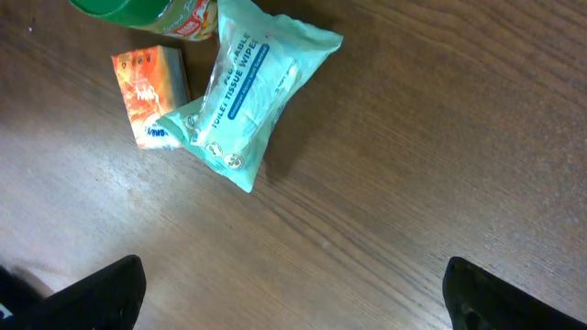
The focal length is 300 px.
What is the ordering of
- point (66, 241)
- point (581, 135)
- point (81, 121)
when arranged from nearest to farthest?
point (581, 135) < point (81, 121) < point (66, 241)

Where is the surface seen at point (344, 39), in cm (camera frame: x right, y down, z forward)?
(3.5, -8.1, 19.3)

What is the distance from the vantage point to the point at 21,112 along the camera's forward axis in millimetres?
328

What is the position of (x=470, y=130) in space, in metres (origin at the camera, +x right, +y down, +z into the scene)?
(0.109, -0.021, 0.180)

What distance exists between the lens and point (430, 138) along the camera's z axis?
18.9 cm

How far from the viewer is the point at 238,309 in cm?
28.1

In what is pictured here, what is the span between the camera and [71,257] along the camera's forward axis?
35.7cm

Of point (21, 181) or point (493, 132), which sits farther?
point (21, 181)

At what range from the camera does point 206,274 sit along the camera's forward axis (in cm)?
28.5

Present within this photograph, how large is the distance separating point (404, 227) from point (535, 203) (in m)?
0.077

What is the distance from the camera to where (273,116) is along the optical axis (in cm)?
20.3

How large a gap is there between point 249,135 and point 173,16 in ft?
0.267

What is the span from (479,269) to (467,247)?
0.446 feet

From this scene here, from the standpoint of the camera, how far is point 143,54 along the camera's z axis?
0.709ft

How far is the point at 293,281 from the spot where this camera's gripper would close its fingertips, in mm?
170

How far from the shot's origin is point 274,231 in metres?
0.247

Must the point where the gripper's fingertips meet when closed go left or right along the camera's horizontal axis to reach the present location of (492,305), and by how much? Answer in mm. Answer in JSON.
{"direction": "right", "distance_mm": 49}

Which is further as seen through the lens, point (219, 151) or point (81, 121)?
point (81, 121)

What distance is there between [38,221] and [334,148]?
0.384m

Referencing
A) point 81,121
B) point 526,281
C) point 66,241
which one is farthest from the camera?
point 66,241

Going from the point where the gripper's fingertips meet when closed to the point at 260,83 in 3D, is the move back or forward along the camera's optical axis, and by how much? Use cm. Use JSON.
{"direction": "forward", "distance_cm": 8.0}

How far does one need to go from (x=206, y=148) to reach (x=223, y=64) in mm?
55

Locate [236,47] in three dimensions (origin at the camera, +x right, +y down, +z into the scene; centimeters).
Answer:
(-3.1, -6.7, 17.0)

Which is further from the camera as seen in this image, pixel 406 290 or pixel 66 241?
pixel 66 241

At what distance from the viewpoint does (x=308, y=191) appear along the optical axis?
0.746ft

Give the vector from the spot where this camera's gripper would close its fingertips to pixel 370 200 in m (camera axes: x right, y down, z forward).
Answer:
(0.056, -0.009, 0.117)

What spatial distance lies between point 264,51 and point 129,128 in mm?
176
